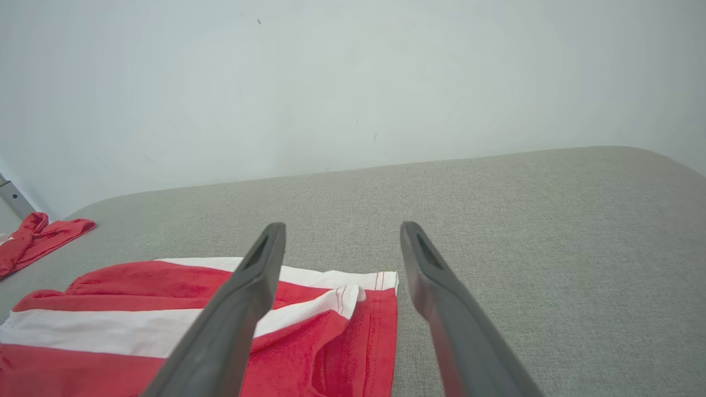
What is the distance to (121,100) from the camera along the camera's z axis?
2.035 feet

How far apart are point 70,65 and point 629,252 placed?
98.1 cm

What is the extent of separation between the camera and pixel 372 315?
0.214 m

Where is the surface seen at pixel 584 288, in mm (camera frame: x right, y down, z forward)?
(176, 68, 215)

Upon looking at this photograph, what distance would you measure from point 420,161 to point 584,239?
1.213 feet

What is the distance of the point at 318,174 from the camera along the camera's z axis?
458 millimetres

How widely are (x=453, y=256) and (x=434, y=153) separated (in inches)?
14.44

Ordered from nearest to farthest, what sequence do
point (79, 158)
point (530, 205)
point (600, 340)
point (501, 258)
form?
point (600, 340) → point (501, 258) → point (530, 205) → point (79, 158)

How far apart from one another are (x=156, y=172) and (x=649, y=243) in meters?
0.889

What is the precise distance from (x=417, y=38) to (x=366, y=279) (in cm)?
43.0

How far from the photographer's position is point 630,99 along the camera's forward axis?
48.6cm

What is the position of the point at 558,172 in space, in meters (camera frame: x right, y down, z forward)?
(0.257, -0.032, 0.359)

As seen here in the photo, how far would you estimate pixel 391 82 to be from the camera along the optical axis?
1.734 feet

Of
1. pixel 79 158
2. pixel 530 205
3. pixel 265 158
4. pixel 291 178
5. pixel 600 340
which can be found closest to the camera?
pixel 600 340

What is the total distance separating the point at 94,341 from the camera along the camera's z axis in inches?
8.06

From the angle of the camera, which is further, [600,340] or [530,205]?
[530,205]

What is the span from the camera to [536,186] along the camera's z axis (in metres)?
0.337

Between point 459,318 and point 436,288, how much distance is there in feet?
0.035

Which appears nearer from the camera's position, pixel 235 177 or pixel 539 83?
pixel 539 83

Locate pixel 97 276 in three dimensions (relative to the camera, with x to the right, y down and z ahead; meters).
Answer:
(-0.234, 0.072, 0.254)

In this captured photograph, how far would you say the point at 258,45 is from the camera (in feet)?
1.724

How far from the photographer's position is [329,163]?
0.630 meters

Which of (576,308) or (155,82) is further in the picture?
(155,82)
